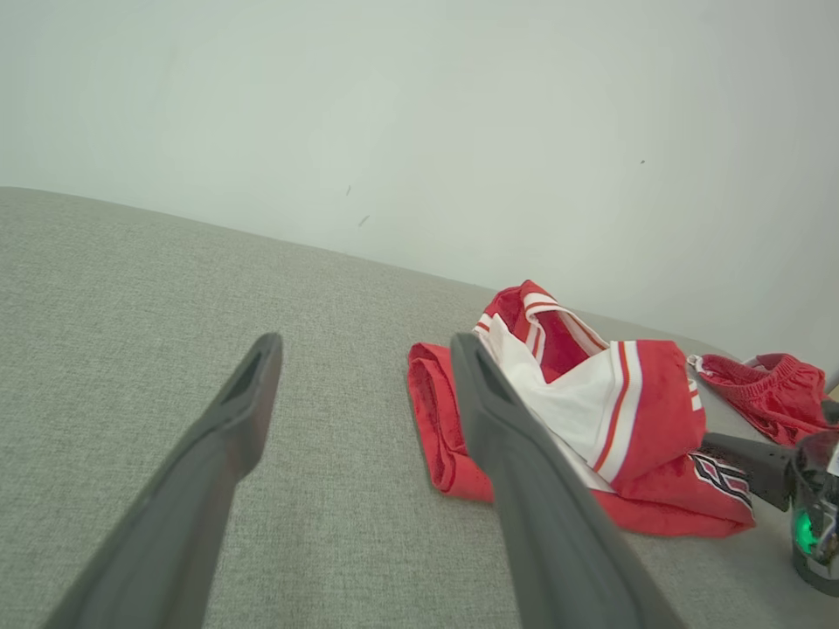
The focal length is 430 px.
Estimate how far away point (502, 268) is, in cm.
64.3
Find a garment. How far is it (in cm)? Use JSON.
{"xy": [771, 385], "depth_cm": 40.9}
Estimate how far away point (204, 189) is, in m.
0.529
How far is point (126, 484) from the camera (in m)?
0.188
